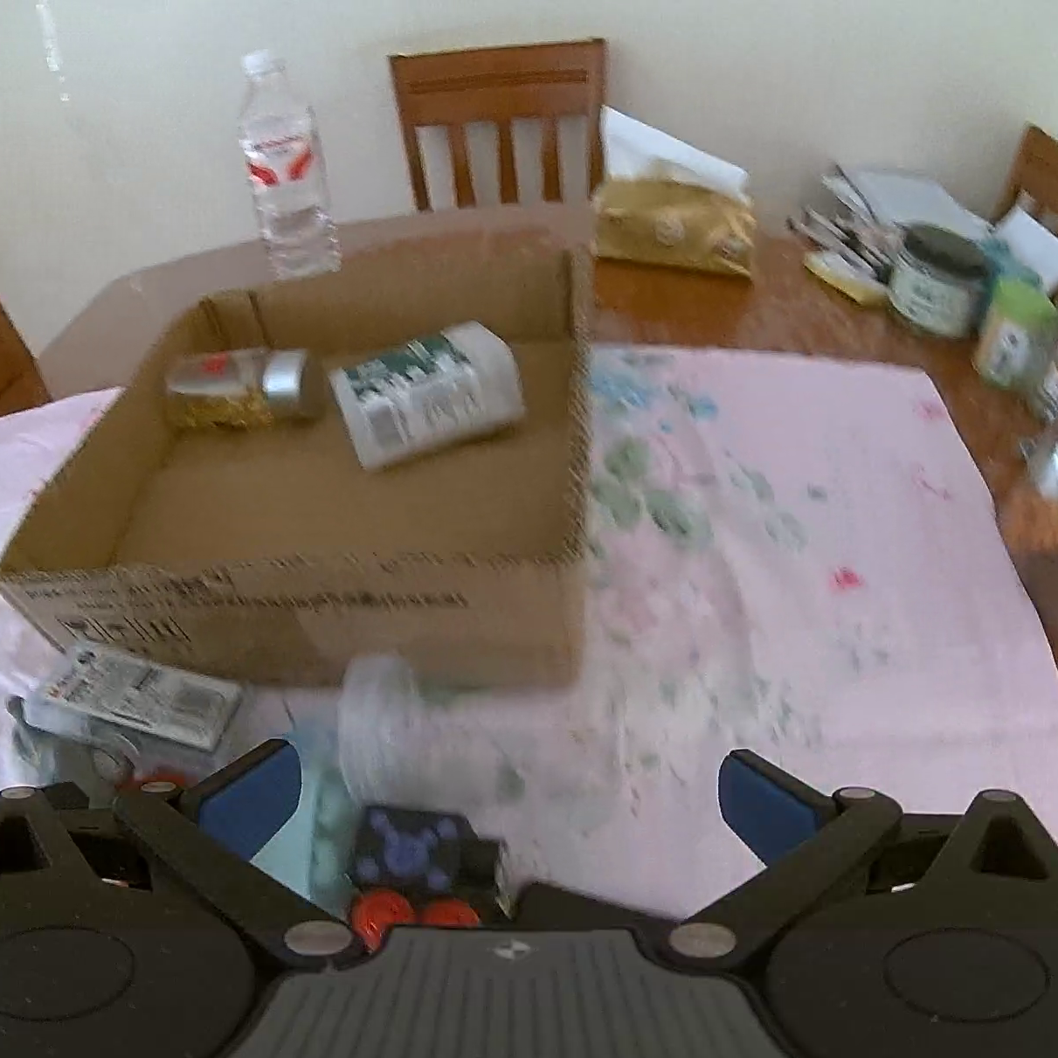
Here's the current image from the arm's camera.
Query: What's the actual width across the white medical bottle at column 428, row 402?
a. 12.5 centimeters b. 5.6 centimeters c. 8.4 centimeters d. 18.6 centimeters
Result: c
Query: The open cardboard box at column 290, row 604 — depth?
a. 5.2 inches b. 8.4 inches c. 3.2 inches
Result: b
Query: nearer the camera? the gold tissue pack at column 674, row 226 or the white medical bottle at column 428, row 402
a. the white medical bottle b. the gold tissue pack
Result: a
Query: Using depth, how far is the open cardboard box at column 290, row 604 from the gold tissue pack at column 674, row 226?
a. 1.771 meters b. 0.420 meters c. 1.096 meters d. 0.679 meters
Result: b
